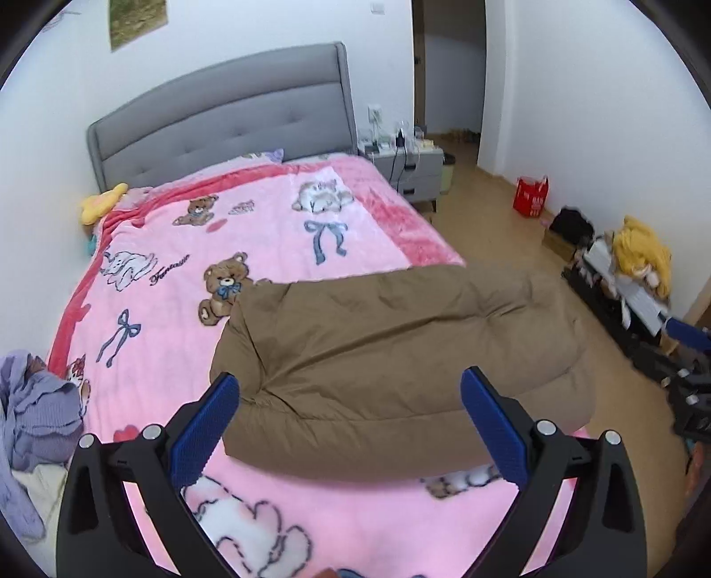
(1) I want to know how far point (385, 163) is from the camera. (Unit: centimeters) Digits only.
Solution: 129.4
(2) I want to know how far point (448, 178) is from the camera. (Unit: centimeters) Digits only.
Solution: 169.1
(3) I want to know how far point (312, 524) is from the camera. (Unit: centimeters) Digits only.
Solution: 27.8
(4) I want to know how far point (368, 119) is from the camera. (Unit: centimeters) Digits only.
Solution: 141.9
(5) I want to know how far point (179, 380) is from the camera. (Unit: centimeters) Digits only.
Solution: 43.4
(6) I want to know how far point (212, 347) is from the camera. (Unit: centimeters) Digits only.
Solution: 48.6
